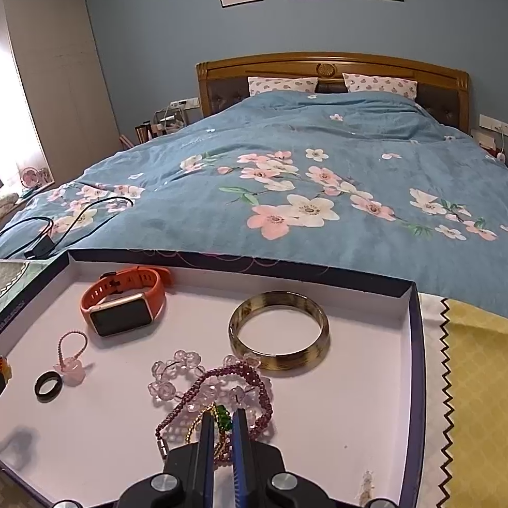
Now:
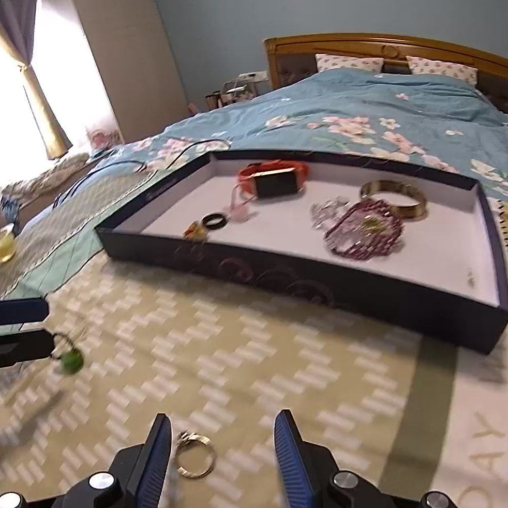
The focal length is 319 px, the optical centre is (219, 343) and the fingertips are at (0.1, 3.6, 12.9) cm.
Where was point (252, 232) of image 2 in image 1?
[83, 406]
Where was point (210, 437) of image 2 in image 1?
out of view
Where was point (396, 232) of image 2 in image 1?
[265, 413]
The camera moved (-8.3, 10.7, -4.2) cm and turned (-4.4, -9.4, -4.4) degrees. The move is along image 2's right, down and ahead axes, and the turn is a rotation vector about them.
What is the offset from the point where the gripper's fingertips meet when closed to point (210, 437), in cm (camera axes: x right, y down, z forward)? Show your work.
Same point in image 1: out of view, so can't triangulate
Depth ≈ 13.8 cm
Right of the camera = (x − centre x) × depth ÷ focal length = (210 − 219) × 13.8 ÷ 319 = -0.4 cm
Down from the camera = (y − centre y) × depth ÷ focal length = (437 − 343) × 13.8 ÷ 319 = 4.1 cm
Offset = (right, down, depth) − fingertips = (-0.4, 4.1, 13.8) − (0.1, 3.6, 12.9) = (-0.5, 0.5, 0.9) cm
Between the fingers? maybe
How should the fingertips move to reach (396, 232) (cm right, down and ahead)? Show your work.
Same point in image 1: (265, 413)
Lens distortion: too large to triangulate
Depth ≈ 18.6 cm
Right of the camera ≈ 12.2 cm
Down from the camera ≈ -7.7 cm
Offset = (right, down, depth) − fingertips = (12.2, -7.7, 18.6) − (0.1, 3.6, 12.9) = (12.1, -11.3, 5.7) cm
Between the fingers? no
